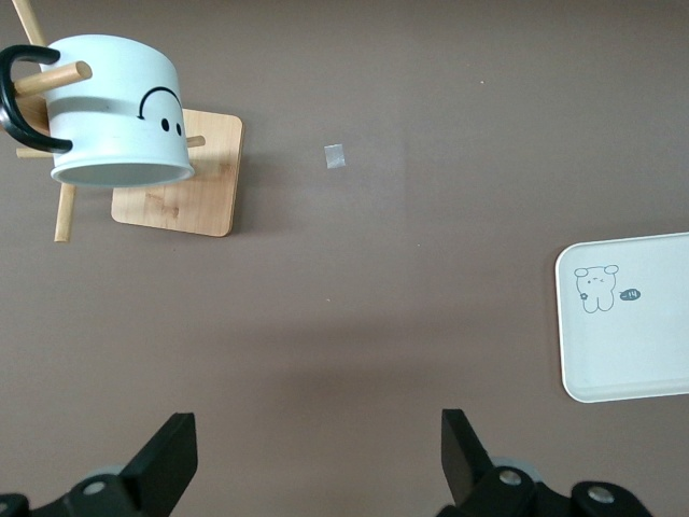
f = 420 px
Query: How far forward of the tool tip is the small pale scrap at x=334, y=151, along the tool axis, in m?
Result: 0.405 metres
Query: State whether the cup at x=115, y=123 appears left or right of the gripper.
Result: left
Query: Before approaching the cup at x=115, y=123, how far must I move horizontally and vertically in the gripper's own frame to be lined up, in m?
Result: left 0.142 metres; up 0.144 metres
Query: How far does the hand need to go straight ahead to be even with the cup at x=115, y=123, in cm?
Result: 12.0 centimetres
